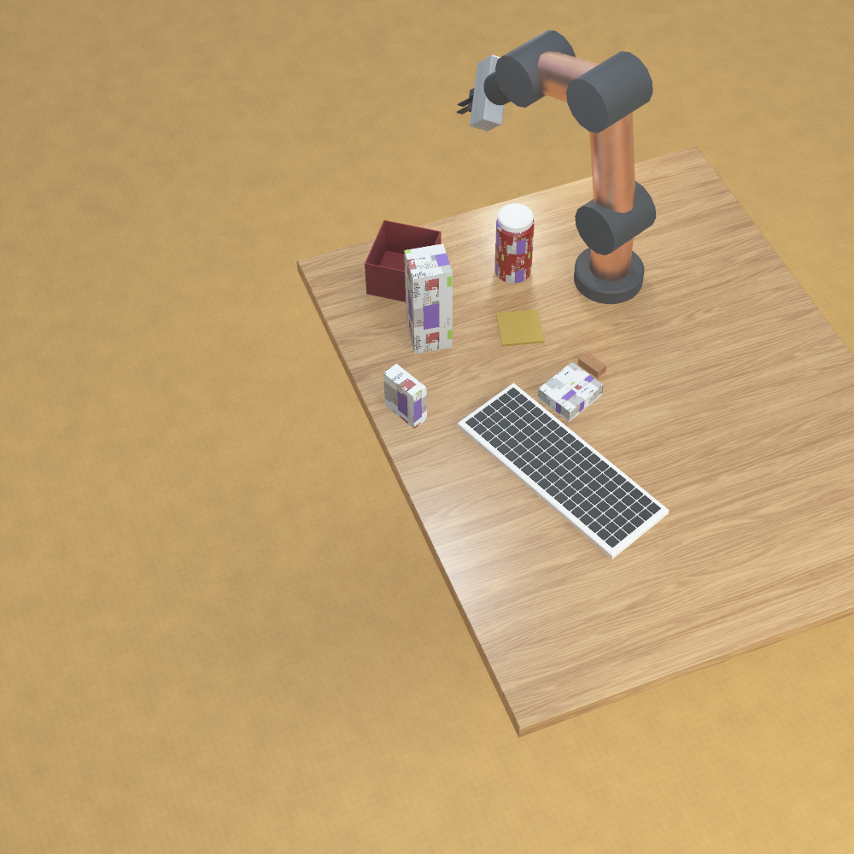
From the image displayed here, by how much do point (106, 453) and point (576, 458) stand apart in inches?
48.39

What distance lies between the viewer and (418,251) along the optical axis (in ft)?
8.474

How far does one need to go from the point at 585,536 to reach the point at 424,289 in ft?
1.614

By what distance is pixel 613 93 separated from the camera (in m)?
2.446

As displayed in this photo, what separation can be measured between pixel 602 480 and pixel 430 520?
0.286 m

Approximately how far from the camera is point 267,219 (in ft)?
12.352

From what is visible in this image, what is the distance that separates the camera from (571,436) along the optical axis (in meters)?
2.558

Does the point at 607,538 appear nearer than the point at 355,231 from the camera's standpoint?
Yes

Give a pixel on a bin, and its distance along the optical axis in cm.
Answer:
(392, 258), 283.5 cm

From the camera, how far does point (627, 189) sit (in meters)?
2.597

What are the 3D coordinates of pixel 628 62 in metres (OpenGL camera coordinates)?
(0.321, 0.582, -2.472)

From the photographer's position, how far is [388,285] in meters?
2.750

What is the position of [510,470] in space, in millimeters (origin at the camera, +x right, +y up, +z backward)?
(136, -71, -2529)

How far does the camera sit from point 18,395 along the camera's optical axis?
343.2 cm

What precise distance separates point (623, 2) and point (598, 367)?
1.964 m

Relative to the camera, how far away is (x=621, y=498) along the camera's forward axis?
8.148 feet

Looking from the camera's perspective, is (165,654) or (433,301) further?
(165,654)

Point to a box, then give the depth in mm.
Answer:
[570,391], 2603 mm

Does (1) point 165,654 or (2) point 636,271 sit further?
(1) point 165,654
